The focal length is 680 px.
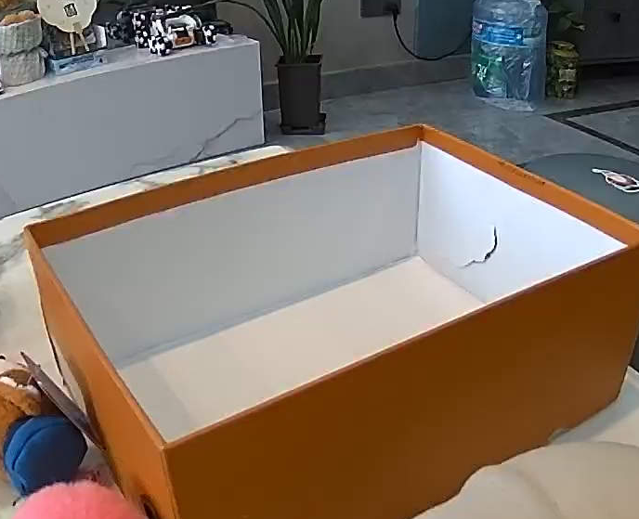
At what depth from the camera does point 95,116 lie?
1.63 m

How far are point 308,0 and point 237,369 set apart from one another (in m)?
1.65

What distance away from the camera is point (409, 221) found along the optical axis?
53.4 cm

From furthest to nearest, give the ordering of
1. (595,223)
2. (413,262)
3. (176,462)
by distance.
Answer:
(413,262)
(595,223)
(176,462)

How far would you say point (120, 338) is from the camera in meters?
0.44

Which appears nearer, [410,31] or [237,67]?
[237,67]

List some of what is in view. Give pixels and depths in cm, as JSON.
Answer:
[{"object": "empty orange cardboard box", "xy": [363, 431], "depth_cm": 27.5}]

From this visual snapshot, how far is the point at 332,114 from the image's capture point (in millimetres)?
2170

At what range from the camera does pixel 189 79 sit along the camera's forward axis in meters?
1.73

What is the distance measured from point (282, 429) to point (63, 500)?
9.5 centimetres

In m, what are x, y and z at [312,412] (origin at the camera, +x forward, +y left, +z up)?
(0.253, 0.002, -0.056)

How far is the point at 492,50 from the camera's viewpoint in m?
2.24

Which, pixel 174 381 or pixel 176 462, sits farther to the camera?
pixel 174 381

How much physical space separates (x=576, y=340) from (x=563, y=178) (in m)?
0.42

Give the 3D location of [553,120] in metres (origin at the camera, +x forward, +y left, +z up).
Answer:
(2.190, -0.764, 0.476)

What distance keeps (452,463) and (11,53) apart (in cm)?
158.6

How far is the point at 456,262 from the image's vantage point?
513mm

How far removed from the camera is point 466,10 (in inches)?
97.06
